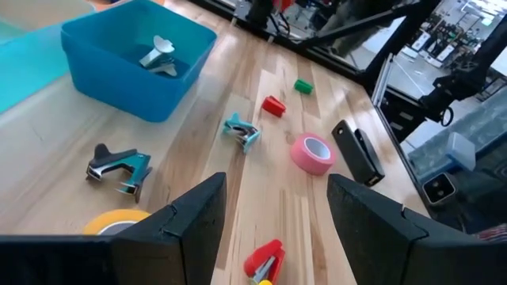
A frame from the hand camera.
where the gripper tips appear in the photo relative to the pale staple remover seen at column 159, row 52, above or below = below
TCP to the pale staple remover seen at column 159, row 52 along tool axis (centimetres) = 29
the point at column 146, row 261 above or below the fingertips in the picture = below
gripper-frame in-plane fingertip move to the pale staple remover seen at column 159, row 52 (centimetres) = 15 to the left, 5 up
